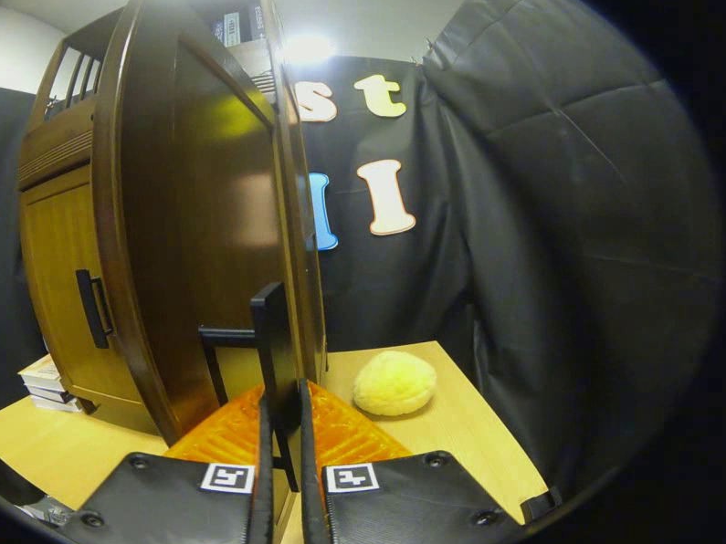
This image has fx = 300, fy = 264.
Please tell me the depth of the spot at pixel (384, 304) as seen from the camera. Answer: 1102 millimetres
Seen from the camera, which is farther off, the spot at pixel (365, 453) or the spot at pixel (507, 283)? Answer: The spot at pixel (507, 283)
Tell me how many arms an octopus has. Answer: An octopus has eight arms.
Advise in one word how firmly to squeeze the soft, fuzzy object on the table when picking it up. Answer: Gently
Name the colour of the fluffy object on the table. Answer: Yellow
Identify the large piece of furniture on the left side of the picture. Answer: A wooden cabinet
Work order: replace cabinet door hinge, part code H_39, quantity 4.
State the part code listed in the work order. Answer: H_39
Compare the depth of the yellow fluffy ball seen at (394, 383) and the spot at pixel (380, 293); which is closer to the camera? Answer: The yellow fluffy ball seen at (394, 383)
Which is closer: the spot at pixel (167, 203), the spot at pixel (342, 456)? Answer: The spot at pixel (342, 456)
